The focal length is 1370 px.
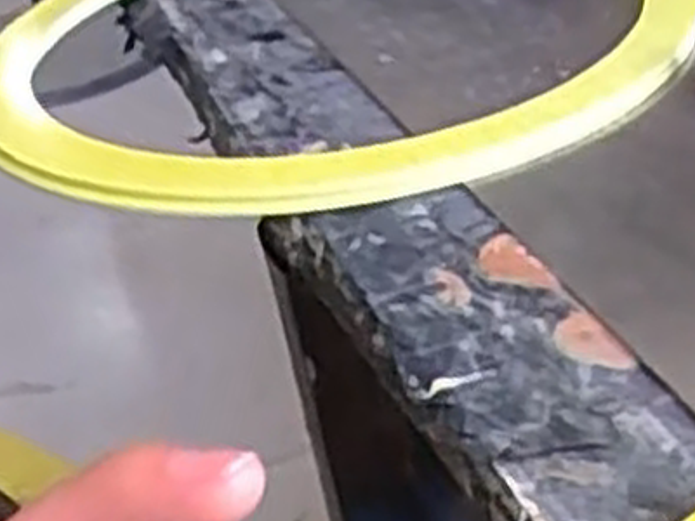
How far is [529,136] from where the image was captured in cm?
34.9

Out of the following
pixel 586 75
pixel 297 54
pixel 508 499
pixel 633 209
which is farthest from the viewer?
pixel 297 54

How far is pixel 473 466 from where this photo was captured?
0.843ft

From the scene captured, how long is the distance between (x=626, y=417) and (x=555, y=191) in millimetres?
90

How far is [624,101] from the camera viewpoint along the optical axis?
0.365m

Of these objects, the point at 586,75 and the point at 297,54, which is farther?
the point at 297,54

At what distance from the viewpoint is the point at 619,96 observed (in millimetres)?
366

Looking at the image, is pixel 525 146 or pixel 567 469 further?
pixel 525 146

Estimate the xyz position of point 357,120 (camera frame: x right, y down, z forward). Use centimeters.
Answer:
(0.3, -3.9, 37.8)

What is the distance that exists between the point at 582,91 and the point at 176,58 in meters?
0.140

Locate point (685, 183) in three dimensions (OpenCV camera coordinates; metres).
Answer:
(0.082, -0.019, 0.327)

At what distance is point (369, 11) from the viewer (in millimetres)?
443

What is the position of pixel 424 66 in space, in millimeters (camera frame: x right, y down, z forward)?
(23, -57, 404)

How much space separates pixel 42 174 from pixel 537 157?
13.2 centimetres

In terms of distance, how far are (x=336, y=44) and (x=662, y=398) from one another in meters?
0.200

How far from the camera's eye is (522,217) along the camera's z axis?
323mm

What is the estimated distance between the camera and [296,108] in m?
0.391

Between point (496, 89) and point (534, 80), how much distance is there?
0.036 feet

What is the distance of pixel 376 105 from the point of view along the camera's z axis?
0.383 meters

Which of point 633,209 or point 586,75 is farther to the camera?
point 586,75

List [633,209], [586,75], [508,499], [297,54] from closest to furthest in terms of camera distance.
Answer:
1. [508,499]
2. [633,209]
3. [586,75]
4. [297,54]

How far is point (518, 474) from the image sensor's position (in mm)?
247

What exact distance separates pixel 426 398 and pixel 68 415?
1408 millimetres
